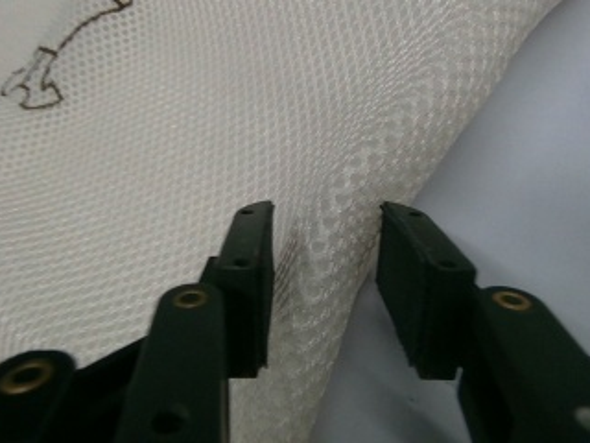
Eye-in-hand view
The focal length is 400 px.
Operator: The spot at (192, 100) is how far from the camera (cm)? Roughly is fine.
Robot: ~16 cm.
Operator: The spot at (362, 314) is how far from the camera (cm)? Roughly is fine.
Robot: ~10 cm.
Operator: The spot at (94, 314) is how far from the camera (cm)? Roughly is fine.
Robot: ~12 cm.
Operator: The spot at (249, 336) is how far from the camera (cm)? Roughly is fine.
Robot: ~8 cm.
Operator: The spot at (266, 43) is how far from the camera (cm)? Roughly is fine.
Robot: ~16 cm.
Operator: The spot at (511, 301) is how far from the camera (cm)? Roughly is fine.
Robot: ~7 cm.
